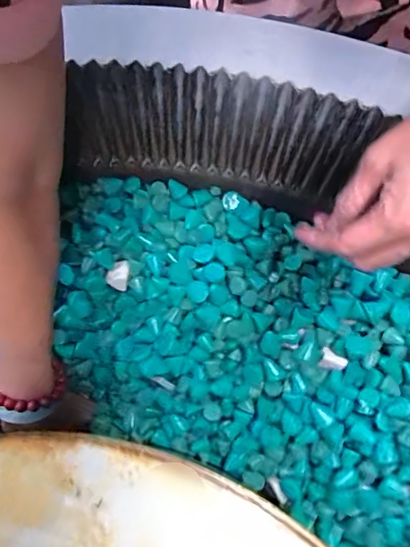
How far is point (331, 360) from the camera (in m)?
0.412
